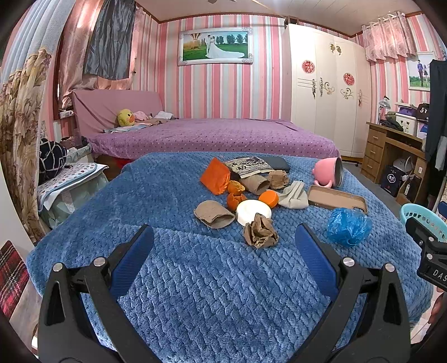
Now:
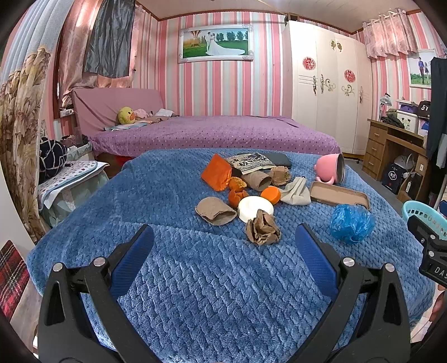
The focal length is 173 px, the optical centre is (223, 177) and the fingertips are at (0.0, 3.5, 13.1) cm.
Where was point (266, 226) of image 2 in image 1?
[263, 229]
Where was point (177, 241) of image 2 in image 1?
[176, 244]
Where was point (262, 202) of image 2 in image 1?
[260, 206]
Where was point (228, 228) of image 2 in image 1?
[227, 231]
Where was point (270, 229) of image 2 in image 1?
[267, 232]
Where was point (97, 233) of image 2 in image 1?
[96, 235]
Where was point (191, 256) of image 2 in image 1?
[189, 258]
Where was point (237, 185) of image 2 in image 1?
[235, 189]
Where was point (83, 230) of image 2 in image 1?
[83, 232]
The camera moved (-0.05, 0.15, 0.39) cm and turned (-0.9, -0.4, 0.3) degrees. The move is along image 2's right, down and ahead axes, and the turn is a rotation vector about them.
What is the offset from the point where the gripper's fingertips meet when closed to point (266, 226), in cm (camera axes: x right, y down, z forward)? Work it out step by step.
Same point in image 1: (263, 229)
Lens distortion: small
With the camera's turn undone = (263, 229) rotated by (0.9, 0.4, -0.3) degrees = (264, 226)
Shift in x = 264 - 266 = -2 px, too small to triangulate
Depth ≈ 21.3 cm
Right of the camera ≈ 5.5 cm
Down from the camera ≈ 6.3 cm
From the fingertips = (right, down, depth) - fingertips = (5.5, 6.3, 21.3) - (0.0, 3.5, 13.1) = (5.5, 2.8, 8.2) cm
Is that point where the fingertips would close? no
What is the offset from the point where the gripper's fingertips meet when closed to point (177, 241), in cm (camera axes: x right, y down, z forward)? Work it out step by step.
Same point in image 1: (176, 244)
Lens distortion: small
With the camera's turn undone = (176, 244) rotated by (0.9, 0.4, -0.3) degrees = (178, 241)
Shift in x = 178 - 177 = 1 px, too small to triangulate
Depth ≈ 21.6 cm
Right of the camera ≈ -6.2 cm
Down from the camera ≈ 8.6 cm
From the fingertips = (right, down, depth) - fingertips = (-6.2, 8.6, 21.6) - (0.0, 3.5, 13.1) = (-6.2, 5.1, 8.5) cm
Is that point where the fingertips would close? no
